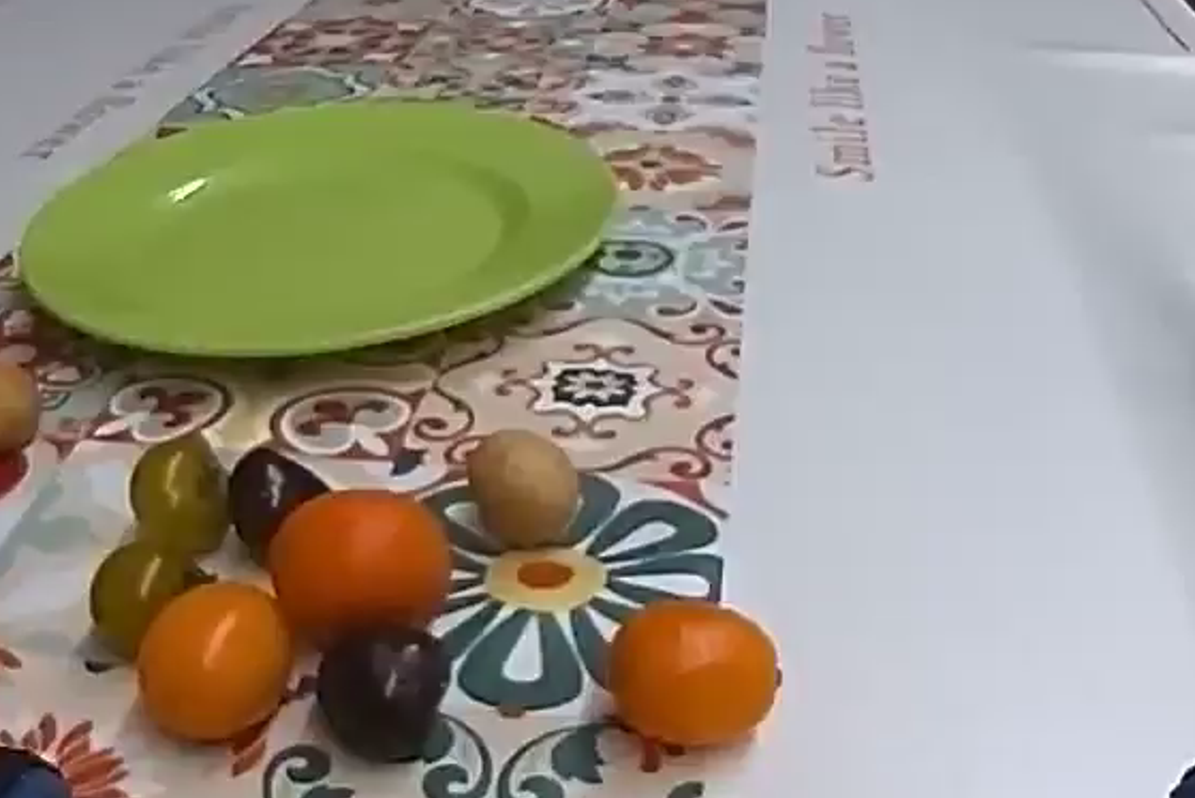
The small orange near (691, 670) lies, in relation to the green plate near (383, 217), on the right side of it in the image.
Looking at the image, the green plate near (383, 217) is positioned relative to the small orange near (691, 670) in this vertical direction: up.
